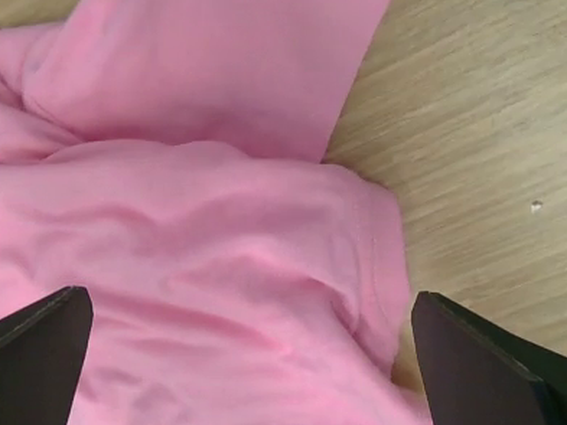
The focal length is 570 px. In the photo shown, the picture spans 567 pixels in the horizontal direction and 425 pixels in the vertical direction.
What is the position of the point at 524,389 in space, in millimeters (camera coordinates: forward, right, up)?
(87, 37, -27)

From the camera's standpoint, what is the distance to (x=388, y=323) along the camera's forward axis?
26.3cm

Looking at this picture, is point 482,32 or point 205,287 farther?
point 205,287

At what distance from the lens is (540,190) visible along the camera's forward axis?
0.237 metres

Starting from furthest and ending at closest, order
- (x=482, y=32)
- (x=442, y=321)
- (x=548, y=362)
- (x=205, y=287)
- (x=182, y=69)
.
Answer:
(x=205, y=287) > (x=182, y=69) > (x=482, y=32) > (x=442, y=321) > (x=548, y=362)

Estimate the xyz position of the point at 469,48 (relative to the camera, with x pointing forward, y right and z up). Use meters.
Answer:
(0.225, 0.072, 0.064)

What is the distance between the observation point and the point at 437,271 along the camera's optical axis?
25.3 centimetres

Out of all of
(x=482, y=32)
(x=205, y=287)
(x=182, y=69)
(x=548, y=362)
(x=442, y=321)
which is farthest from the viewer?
(x=205, y=287)

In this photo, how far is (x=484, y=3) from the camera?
22.0 cm

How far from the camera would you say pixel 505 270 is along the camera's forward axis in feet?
0.815

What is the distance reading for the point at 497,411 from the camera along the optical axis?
0.097m

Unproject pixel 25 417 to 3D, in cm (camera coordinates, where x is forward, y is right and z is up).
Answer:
(10.5, -5.0, -4.0)

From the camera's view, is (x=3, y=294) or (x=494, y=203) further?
(x=3, y=294)

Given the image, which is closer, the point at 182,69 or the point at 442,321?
the point at 442,321

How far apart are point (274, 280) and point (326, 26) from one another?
0.375ft

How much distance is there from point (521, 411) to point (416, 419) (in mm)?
198

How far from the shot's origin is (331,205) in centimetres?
24.8

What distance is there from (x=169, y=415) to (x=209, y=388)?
0.101ft

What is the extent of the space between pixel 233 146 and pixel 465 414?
6.45 inches

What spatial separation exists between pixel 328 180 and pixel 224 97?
5.7cm

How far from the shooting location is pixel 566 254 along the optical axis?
9.55 inches

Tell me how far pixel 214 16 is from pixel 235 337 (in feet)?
0.490

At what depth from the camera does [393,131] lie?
238 millimetres
